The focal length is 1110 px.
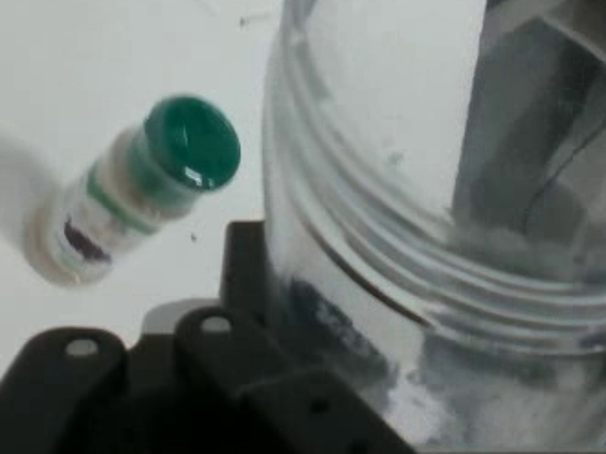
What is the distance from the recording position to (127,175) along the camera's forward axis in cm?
38.7

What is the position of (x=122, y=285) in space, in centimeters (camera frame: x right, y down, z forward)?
(-7.6, 2.5, 46.4)

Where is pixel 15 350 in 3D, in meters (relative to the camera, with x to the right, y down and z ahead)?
(-0.110, 0.047, 0.426)

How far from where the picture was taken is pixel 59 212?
0.424 meters

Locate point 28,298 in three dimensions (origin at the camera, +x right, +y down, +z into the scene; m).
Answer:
(-0.108, 0.028, 0.437)

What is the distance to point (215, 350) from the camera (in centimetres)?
13.9

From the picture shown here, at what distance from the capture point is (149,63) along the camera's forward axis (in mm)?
519

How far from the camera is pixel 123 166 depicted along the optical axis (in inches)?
15.27

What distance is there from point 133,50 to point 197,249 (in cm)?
10.1

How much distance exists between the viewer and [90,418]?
13.3 cm

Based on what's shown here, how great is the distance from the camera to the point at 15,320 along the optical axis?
0.431m

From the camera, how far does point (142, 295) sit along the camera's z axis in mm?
468

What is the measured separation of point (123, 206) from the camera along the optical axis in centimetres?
39.7
